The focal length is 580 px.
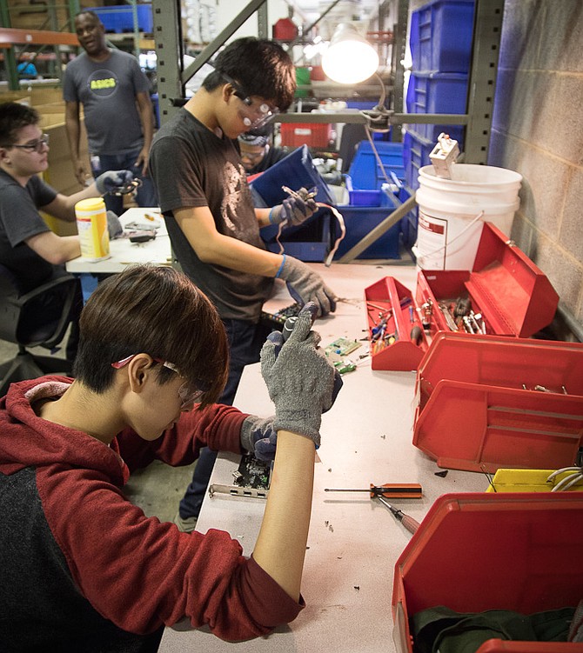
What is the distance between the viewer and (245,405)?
128 centimetres

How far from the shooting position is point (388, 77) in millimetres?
3916

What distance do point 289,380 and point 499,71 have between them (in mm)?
1728

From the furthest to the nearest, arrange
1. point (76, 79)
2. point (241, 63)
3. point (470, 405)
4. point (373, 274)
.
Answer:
1. point (76, 79)
2. point (373, 274)
3. point (241, 63)
4. point (470, 405)

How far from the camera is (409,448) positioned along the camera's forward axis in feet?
3.72

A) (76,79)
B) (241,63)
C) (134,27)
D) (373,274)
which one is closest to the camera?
(241,63)

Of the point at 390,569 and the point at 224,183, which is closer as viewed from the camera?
the point at 390,569

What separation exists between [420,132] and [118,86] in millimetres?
2142

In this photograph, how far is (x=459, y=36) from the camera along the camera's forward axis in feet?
7.30

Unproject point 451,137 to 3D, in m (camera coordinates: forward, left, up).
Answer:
(2.29, -0.64, 0.75)

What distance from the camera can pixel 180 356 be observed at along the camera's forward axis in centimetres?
82

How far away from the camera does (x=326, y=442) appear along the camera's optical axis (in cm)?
116

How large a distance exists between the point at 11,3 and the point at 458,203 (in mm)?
7507

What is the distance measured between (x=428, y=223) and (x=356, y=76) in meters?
0.67

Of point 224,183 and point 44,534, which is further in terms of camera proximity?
point 224,183

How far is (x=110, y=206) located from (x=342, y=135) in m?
2.02

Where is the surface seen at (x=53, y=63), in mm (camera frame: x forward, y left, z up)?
(7918, 3274, 3627)

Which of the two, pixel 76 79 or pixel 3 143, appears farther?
pixel 76 79

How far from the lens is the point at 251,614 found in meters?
0.73

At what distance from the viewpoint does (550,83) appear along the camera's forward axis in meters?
1.59

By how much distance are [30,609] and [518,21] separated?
208 centimetres

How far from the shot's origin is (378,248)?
8.26 ft

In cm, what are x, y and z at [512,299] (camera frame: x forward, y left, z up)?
(141, -54, 7)
